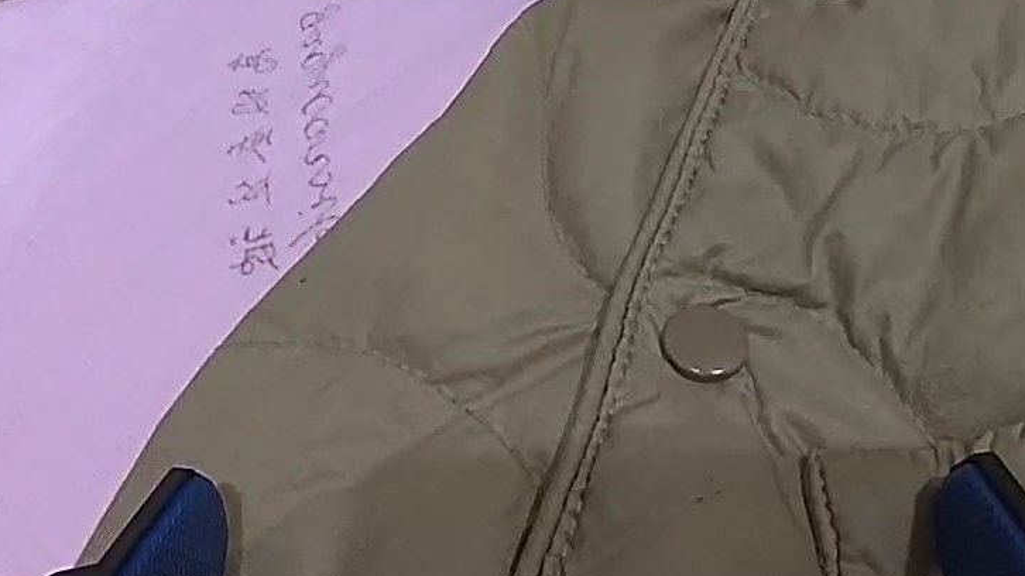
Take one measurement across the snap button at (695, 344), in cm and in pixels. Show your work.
Actual size ≈ 1.2 cm
Opposite edges: (660, 344), (747, 344)
Apparent size = 747 − 660 = 87 px
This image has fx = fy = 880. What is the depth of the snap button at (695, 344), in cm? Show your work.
Depth = focal length × actual size ÷ apparent size = 880 × 1.2 ÷ 87 = 12.1 cm
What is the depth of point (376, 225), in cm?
14.5
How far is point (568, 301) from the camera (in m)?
0.131
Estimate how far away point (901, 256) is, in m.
0.125
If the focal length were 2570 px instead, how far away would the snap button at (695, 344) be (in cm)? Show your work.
Depth = focal length × actual size ÷ apparent size = 2570 × 1.2 ÷ 87 = 35.4 cm
